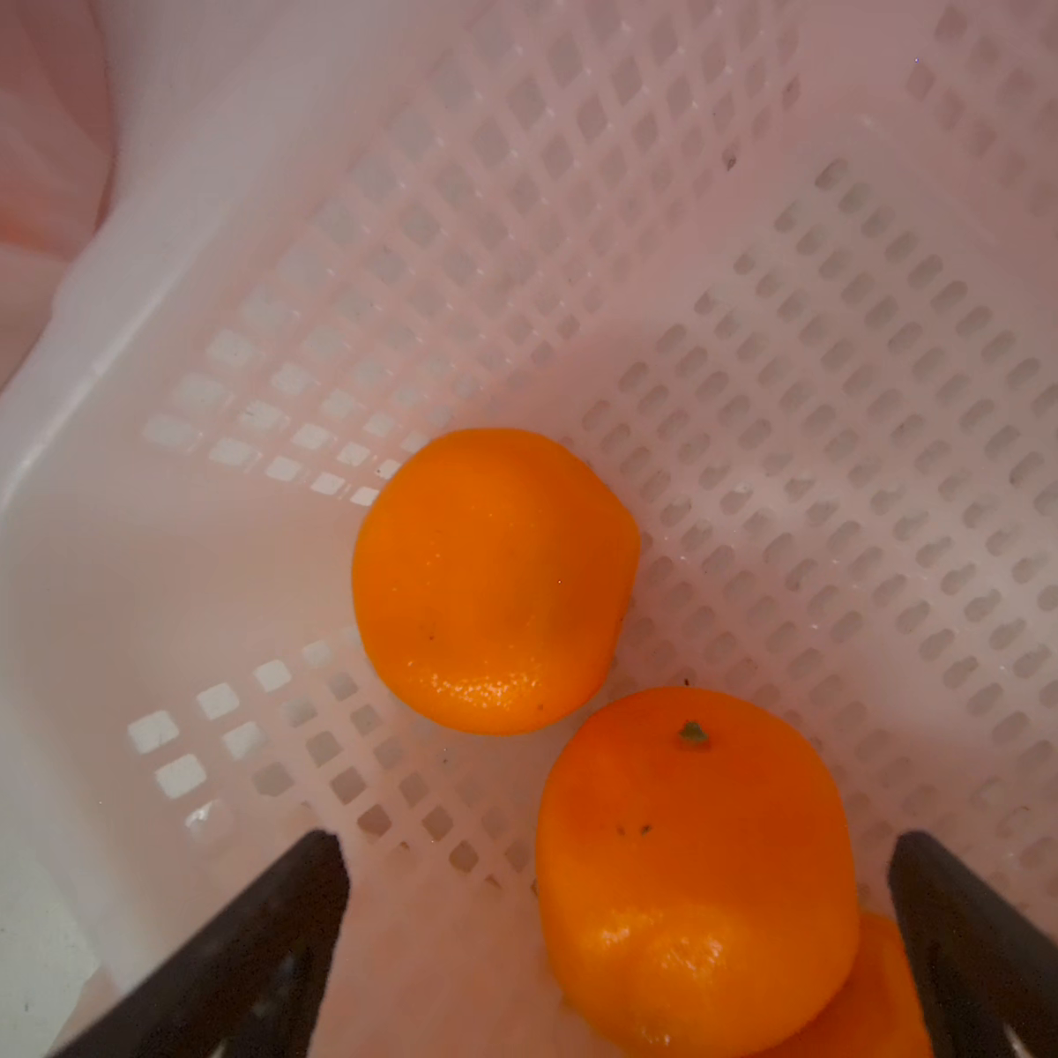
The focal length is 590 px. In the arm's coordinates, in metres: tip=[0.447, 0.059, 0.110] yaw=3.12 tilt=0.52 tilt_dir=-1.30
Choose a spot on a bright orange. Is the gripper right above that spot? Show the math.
Bright orange: pixel (693, 871)
Spot straight below the gripper: (639, 795)
Offset right in the picture ≈ 0.011 m
Offset up in the picture ≈ -0.012 m
Picture right, in the arm's axes = (cos(yaw), sin(yaw)) = (cos(3.12), sin(3.12)) = (-1.000, 0.022)
Picture up, in the arm's axes = (-sin(yaw), cos(yaw)) = (-0.022, -1.000)
Move = offset right · picture right + offset up · picture up = 0.011 · (-1.000, 0.022) + (-0.012) · (-0.022, -1.000) = (-0.011, 0.012) m
Target = tip + move = (0.447, 0.059) + (-0.011, 0.012) = (0.436, 0.071) m
Distance to move = √((-0.011)² + 0.012²) = 0.016 m
Lined up (within 0.02 m)? 0.016 < 0.02, so yes
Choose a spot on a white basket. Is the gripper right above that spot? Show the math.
White basket: pixel (987, 458)
Spot straight below the gripper: (639, 795)
Offset right in the picture ≈ 0.092 m
Offset up in the picture ≈ 0.073 m
Picture right, in the arm's axes = (cos(yaw), sin(yaw)) = (cos(3.12), sin(3.12)) = (-1.000, 0.022)
Picture up, in the arm's axes = (-sin(yaw), cos(yaw)) = (-0.022, -1.000)
Move = offset right · picture right + offset up · picture up = 0.092 · (-1.000, 0.022) + 0.073 · (-0.022, -1.000) = (-0.094, -0.071) m
Target = tip + move = (0.447, 0.059) + (-0.094, -0.071) = (0.353, -0.012) m
Distance to move = √((-0.094)² + (-0.071)²) = 0.118 m
Lined up (within 0.02 m)? 0.118 ≥ 0.02, so no
